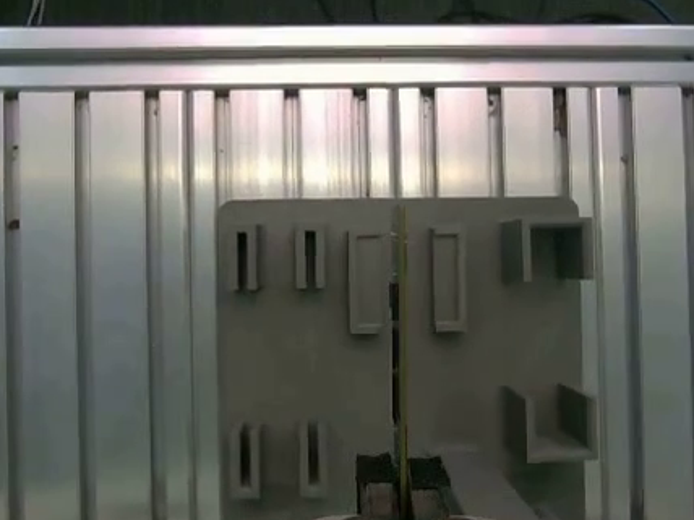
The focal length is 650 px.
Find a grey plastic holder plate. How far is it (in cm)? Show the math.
Position in the image: (495, 266)
Edge pixels: (219, 368), (579, 363)
Apparent size = sqrt((579 - 219)^2 + (368 - 363)^2) = 360 px
Real size ≈ 20.5 cm
Depth = focal length * real size / apparent size = 650 * 20.5 / 360 = 37.0 cm
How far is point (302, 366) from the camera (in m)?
0.361
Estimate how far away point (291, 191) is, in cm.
37.3
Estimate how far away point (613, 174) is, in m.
0.382
